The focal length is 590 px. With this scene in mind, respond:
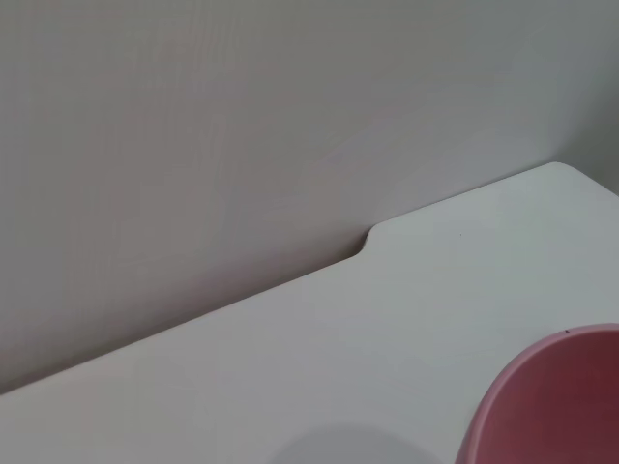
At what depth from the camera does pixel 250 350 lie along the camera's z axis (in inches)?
15.30

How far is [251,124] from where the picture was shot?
35.6cm

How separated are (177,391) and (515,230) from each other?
395 millimetres

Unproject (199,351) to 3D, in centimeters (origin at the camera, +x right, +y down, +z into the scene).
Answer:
(-6.6, 7.5, 37.8)

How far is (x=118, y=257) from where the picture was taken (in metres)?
0.35

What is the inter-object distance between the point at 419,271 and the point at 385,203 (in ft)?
0.23

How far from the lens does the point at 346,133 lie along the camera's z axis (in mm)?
428

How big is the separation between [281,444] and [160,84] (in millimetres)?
209

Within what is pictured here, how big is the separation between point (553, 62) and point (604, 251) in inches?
7.88

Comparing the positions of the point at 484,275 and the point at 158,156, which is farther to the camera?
the point at 484,275

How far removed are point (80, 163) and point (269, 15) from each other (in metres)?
0.12

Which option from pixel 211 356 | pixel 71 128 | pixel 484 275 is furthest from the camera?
pixel 484 275

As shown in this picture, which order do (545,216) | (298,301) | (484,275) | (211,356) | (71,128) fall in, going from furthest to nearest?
(545,216)
(484,275)
(298,301)
(211,356)
(71,128)

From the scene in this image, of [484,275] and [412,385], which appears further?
[484,275]

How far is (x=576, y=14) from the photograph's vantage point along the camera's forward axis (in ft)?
1.81

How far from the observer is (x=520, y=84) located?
56.9 cm

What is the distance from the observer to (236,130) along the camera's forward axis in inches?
13.81

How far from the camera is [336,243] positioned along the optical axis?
1.695ft

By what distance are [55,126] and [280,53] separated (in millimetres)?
130

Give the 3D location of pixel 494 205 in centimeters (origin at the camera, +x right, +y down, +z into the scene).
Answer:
(20.5, -3.1, 63.3)

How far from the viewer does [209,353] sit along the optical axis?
0.38 meters

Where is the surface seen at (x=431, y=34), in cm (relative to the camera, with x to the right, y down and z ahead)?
(9.1, -14.3, 42.2)

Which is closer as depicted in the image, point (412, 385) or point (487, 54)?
point (412, 385)
